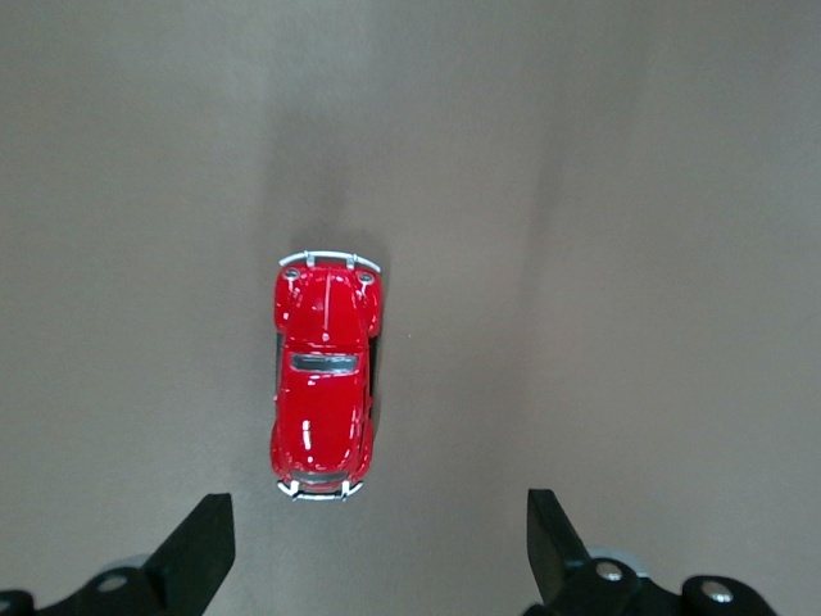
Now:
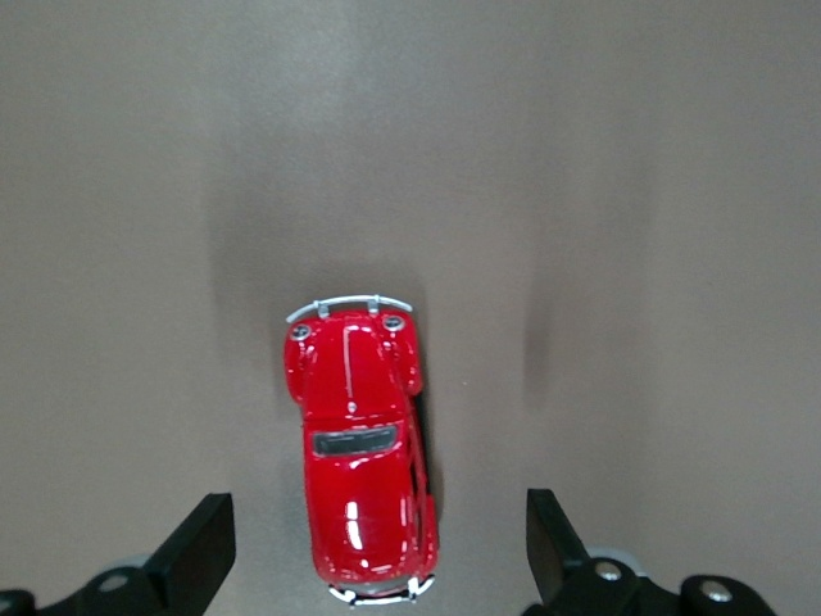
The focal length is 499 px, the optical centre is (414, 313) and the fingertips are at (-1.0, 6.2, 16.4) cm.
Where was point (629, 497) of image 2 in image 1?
[519, 440]
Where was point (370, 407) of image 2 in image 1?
[339, 339]
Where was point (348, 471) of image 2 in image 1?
[314, 384]
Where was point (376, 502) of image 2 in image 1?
[332, 412]
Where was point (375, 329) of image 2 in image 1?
[351, 281]
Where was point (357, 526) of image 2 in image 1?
[311, 430]
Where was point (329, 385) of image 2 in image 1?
[309, 318]
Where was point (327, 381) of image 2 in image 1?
[309, 315]
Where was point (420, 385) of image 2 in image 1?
[377, 330]
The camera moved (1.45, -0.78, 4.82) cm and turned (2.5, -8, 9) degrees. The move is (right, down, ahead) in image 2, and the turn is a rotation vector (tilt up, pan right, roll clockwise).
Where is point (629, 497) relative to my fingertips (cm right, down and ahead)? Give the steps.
Match in image 1: (519, 440)
Lens distortion: small
Without the rotation = (519, 440) rotated by (-2.5, 8, -9) degrees = (618, 445)
Disparity in y = 445 − 497 = -52 px
Pixels from centre = 445 − 313 = 132 px
Depth = (focal length × move down − pixels from centre × move ahead) / disparity = (499 × (-0.78) − 132 × 4.82) / (-52) = (-389.22 − 636.24) / (-52) = -1025.46 / (-52) = 19.7 cm
Right of the camera = (x − centre x) × depth / focal length = (629 − 414) × 19.7 / 499 = 8.5 cm
Down from the camera = (y − centre y) × depth / focal length = (497 − 313) × 19.7 / 499 = 7.3 cm
From the fingertips = (right, down, depth) − fingertips = (8.5, 7.3, 19.7) − (-1.0, 6.2, 16.4) = (9.5, 1.1, 3.3) cm
Is that point where the fingertips would close? no
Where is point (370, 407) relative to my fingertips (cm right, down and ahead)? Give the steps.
Match in image 1: (339, 339)
Lens distortion: small
Without the rotation = (339, 339) rotated by (-2.5, 8, -9) degrees = (415, 366)
Disparity in x = 415 − 370 = 45 px
Pixels from centre = 415 − 414 = 1 px
Depth = (focal length × move right − pixels from centre × move ahead) / disparity = (499 × 1.45 − 1 × 4.82) / 45 = (723.55 − 4.82) / 45 = 718.73 / 45 = 16.0 cm
Right of the camera = (x − centre x) × depth / focal length = (370 − 414) × 16.0 / 499 = -1.4 cm
Down from the camera = (y − centre y) × depth / focal length = (407 − 313) × 16.0 / 499 = 3.0 cm
From the fingertips = (right, down, depth) − fingertips = (-1.4, 3.0, 16.0) − (-1.0, 6.2, 16.4) = (-0.4, -3.2, -0.4) cm
Is that point where the fingertips would close? no
